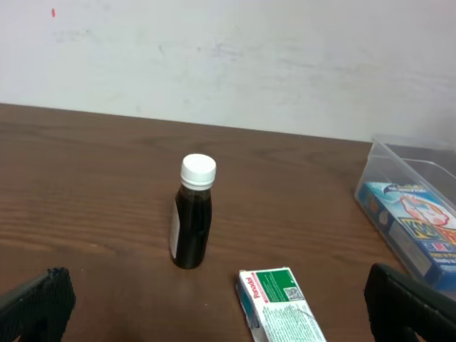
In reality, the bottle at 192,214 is 0.035 meters wide.
